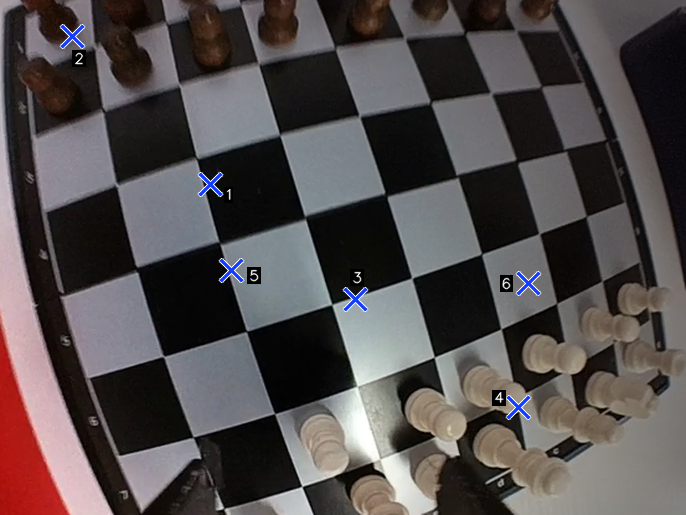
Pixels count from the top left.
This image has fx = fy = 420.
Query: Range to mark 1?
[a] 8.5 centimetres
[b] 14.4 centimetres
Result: [b]
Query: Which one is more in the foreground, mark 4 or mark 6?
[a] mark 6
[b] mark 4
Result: [b]
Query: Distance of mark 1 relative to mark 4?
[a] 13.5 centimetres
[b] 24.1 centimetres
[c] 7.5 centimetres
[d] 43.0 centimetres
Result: [a]
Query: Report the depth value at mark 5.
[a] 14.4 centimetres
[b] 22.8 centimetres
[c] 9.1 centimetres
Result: [a]
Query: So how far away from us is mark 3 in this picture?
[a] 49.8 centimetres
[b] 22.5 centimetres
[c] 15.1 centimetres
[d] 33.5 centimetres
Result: [c]
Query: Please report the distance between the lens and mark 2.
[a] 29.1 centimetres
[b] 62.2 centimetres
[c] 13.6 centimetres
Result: [c]
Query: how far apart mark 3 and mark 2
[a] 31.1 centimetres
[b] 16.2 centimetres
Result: [b]
